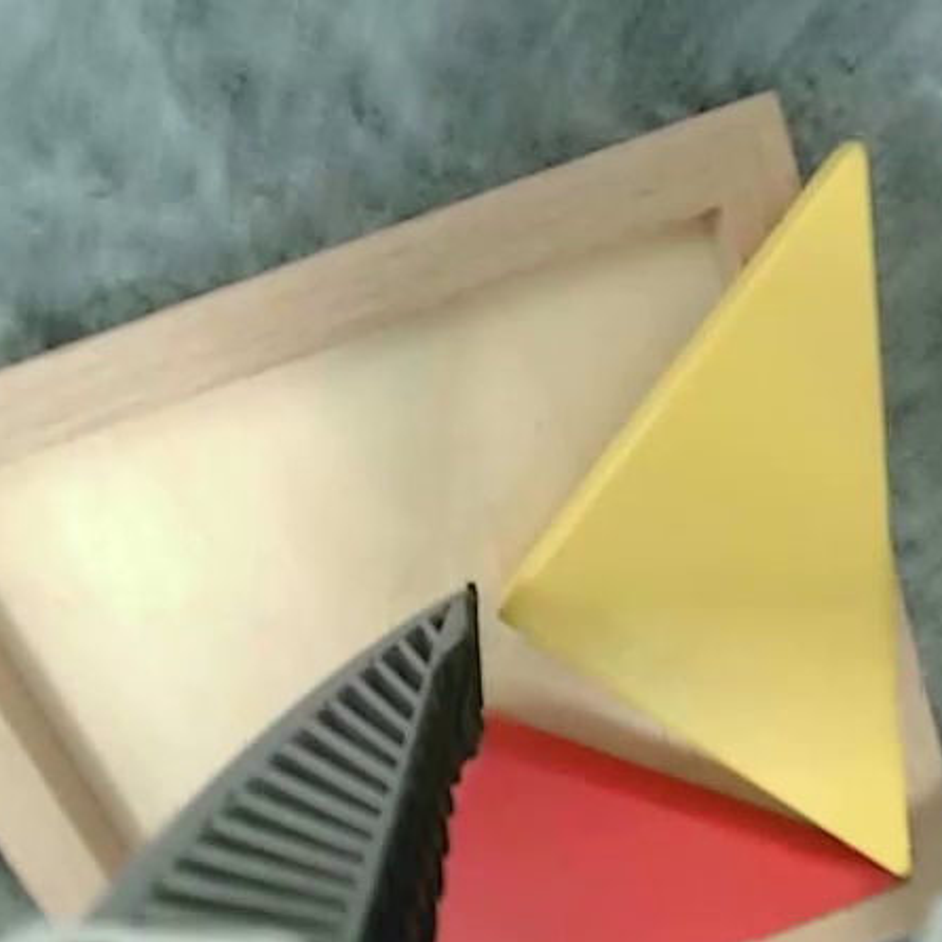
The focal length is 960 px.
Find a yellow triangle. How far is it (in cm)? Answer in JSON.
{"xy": [755, 507], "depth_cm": 10.3}
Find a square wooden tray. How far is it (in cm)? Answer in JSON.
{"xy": [227, 338], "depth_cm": 9.7}
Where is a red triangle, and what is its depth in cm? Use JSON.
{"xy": [628, 888], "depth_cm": 12.0}
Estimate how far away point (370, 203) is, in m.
0.096
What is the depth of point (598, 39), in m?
0.091
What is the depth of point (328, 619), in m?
0.112
